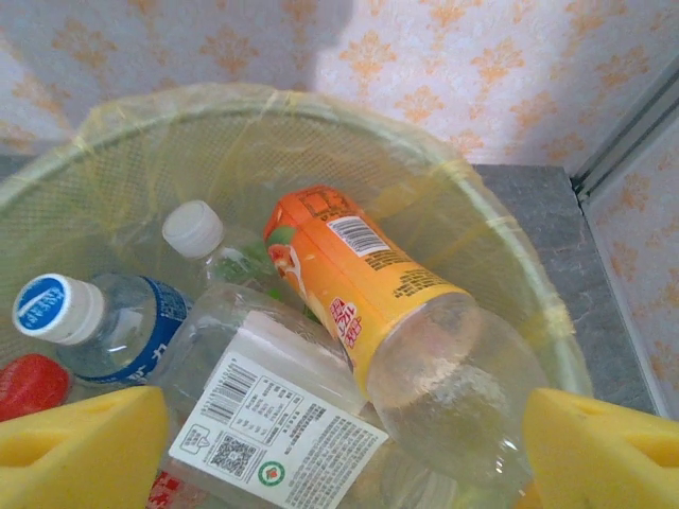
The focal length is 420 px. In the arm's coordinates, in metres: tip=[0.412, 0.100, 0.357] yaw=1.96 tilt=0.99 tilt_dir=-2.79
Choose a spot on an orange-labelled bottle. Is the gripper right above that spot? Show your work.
Orange-labelled bottle: at (361, 276)
Where the gripper would land: (332, 451)
Error right in the picture ≈ 0.011 m
Error up in the picture ≈ 0.066 m
Picture right, in the arm's axes = (cos(yaw), sin(yaw)) = (cos(1.96), sin(1.96)) = (-0.379, 0.925)
Picture up, in the arm's axes = (-sin(yaw), cos(yaw)) = (-0.925, -0.379)
Move = error right * picture right + error up * picture up = 0.011 * (-0.379, 0.925) + 0.066 * (-0.925, -0.379) = (-0.065, -0.015) m
Target = tip + move = (0.412, 0.100) + (-0.065, -0.015) = (0.347, 0.085) m
Distance to move = sqrt((-0.065)^2 + (-0.015)^2) = 0.067 m
Lined up (within 0.02 m)? 0.067 >= 0.02, so no
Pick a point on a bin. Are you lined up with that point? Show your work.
Bin: at (318, 106)
Where the gripper would land: (332, 451)
Error right in the picture ≈ -0.011 m
Error up in the picture ≈ 0.159 m
Picture right, in the arm's axes = (cos(yaw), sin(yaw)) = (cos(1.96), sin(1.96)) = (-0.379, 0.925)
Picture up, in the arm's axes = (-sin(yaw), cos(yaw)) = (-0.925, -0.379)
Move = error right * picture right + error up * picture up = -0.011 * (-0.379, 0.925) + 0.159 * (-0.925, -0.379) = (-0.143, -0.070) m
Target = tip + move = (0.412, 0.100) + (-0.143, -0.070) = (0.269, 0.030) m
Distance to move = sqrt((-0.143)^2 + (-0.070)^2) = 0.159 m
Lined up (within 0.02 m)? 0.159 >= 0.02, so no
